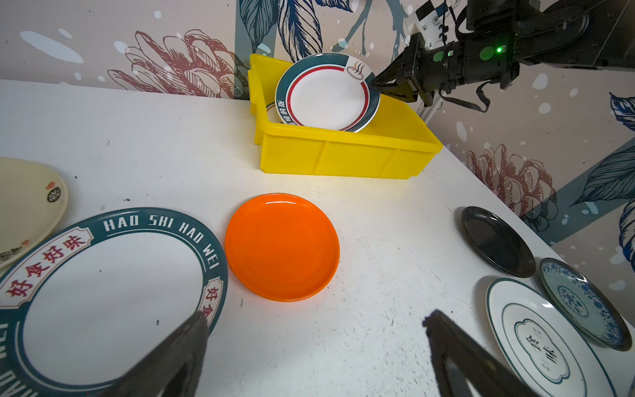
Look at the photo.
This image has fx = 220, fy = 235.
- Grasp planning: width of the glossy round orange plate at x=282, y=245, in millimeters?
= 151
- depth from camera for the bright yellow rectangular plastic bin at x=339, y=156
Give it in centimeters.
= 39.9
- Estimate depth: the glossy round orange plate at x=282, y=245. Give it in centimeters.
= 30.2
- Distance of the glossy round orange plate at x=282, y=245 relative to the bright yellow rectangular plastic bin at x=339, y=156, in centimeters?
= 18.4
